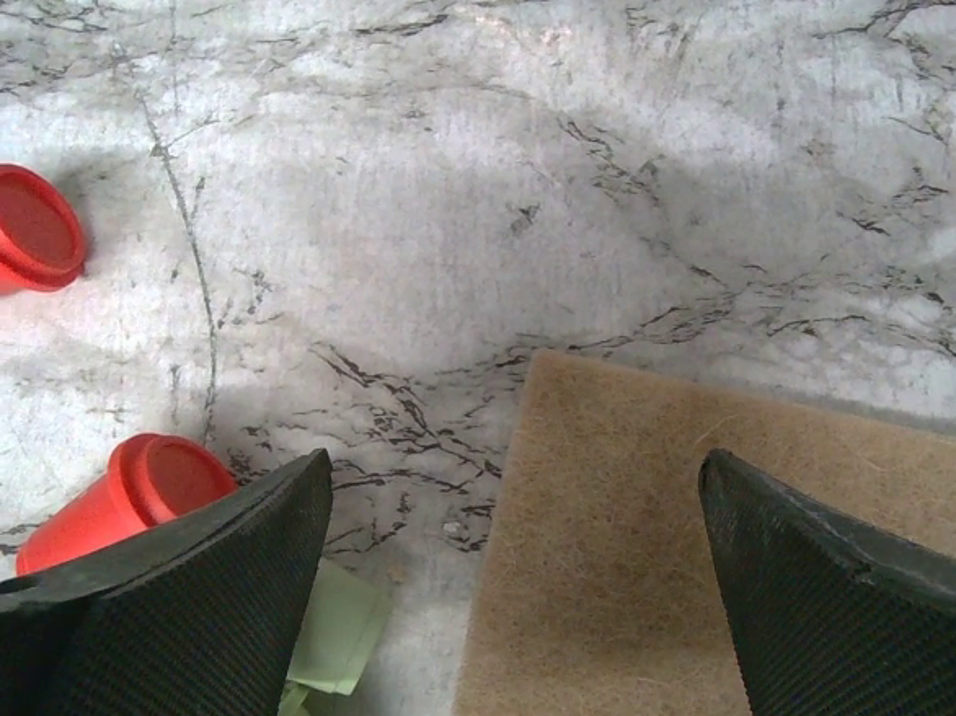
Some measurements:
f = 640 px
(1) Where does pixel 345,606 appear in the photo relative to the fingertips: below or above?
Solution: below
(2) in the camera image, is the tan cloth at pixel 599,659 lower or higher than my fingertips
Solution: lower
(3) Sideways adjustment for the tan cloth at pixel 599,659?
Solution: 24 mm to the right
